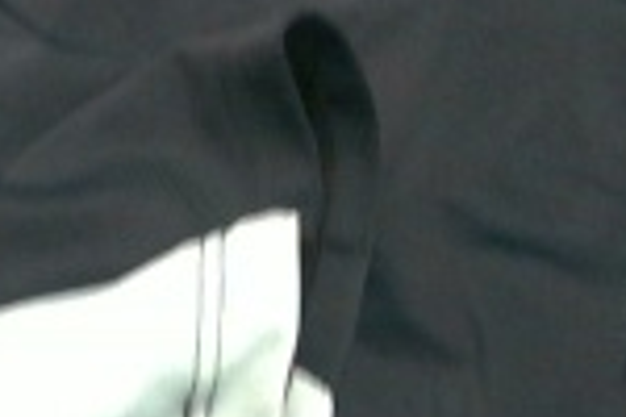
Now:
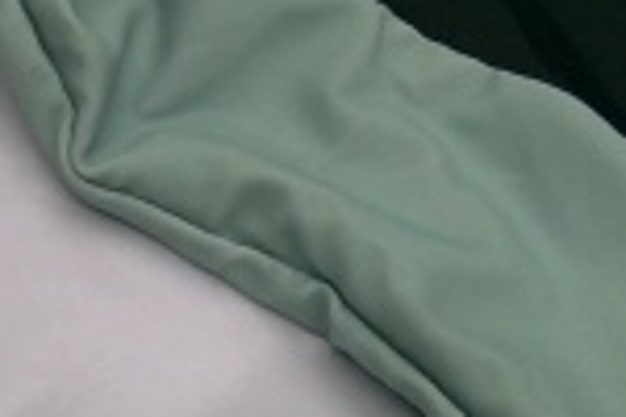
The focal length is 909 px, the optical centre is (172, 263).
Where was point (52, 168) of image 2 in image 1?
out of view
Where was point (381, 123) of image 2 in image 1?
out of view
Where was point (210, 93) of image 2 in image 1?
out of view
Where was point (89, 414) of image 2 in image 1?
out of view
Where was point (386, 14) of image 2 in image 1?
out of view
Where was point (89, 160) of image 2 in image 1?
out of view
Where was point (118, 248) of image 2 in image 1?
out of view
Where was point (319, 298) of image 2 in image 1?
out of view
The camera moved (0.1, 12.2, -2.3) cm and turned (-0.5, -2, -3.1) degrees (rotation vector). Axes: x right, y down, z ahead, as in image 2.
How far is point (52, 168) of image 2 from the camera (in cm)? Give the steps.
Match in image 1: out of view, so can't triangulate
Estimated depth: about 15.8 cm
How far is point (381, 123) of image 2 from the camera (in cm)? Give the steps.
Match in image 1: out of view, so can't triangulate
Estimated depth: about 16.1 cm
